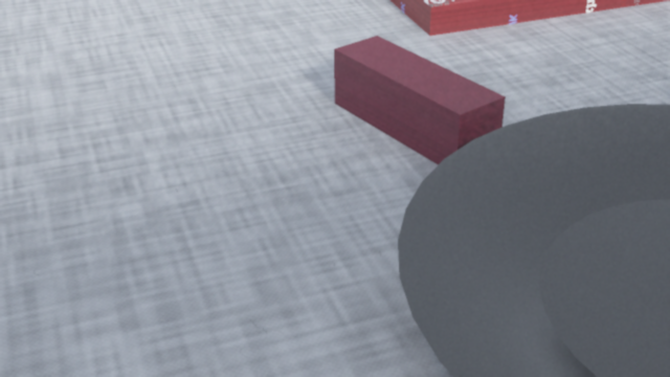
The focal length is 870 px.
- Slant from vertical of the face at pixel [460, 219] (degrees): 71
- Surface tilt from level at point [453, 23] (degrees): 90
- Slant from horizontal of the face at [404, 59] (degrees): 0
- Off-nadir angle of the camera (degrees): 58
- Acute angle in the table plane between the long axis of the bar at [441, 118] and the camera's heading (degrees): 37
